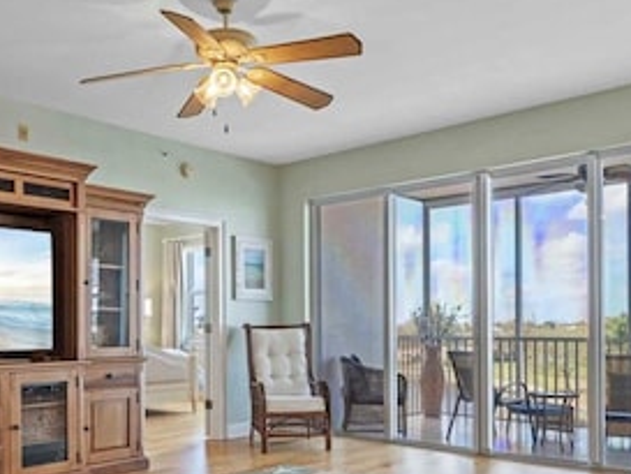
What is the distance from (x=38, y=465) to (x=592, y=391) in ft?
12.7

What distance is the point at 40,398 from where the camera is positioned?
13.4 feet

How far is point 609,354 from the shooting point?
496 cm

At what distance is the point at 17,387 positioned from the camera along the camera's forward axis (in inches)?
154

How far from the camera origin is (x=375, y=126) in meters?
5.69

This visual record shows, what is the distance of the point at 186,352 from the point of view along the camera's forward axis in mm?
8497

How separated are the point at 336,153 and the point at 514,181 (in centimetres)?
170

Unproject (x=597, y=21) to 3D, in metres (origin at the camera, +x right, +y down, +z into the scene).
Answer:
(1.46, -1.10, 3.90)

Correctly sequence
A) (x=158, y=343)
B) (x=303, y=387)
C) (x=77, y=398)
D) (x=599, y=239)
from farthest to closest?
(x=158, y=343) → (x=303, y=387) → (x=599, y=239) → (x=77, y=398)

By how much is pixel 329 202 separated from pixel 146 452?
9.45 ft

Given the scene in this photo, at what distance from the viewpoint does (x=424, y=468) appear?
4822mm

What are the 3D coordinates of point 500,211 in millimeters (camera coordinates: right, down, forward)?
(1443, -169, 5613)

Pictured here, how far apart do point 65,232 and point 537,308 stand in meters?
3.56

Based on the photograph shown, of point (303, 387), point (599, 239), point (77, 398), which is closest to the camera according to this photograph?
point (77, 398)

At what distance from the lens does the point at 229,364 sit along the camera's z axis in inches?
239

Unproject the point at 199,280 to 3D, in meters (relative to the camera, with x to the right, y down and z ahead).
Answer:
(-1.61, 0.62, 9.18)

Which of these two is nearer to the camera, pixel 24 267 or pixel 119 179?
pixel 24 267

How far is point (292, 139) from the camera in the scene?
599cm

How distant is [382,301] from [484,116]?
1.75 m

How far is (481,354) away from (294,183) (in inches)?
98.8

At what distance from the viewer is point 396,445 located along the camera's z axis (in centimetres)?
575

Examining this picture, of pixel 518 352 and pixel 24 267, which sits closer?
pixel 24 267

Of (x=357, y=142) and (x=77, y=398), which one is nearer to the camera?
(x=77, y=398)
